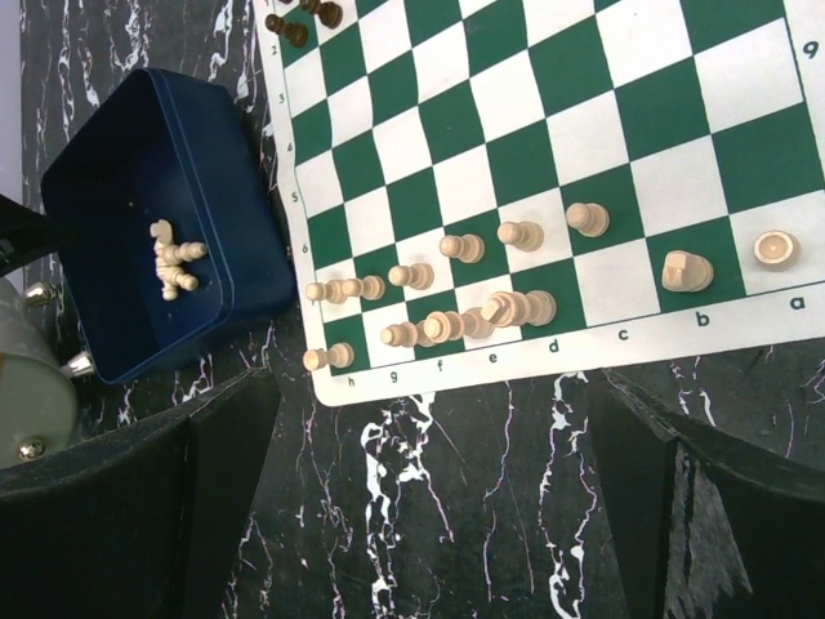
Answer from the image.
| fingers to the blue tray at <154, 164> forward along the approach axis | 0.333 m. |
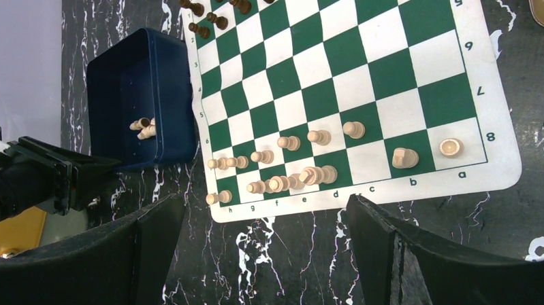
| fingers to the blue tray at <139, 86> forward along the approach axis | 0.338 m. |
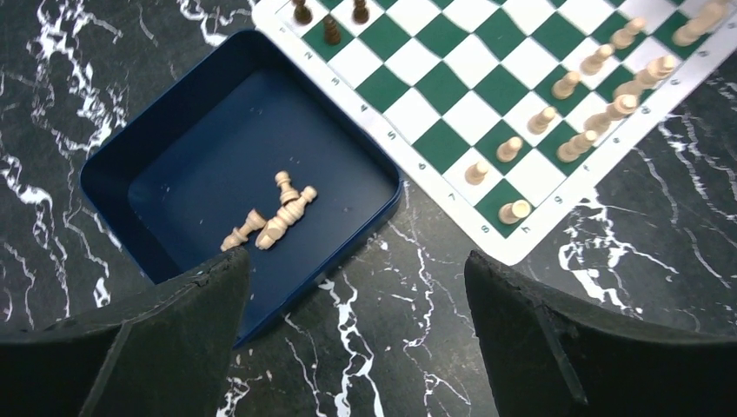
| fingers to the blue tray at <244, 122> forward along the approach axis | 0.195 m. |
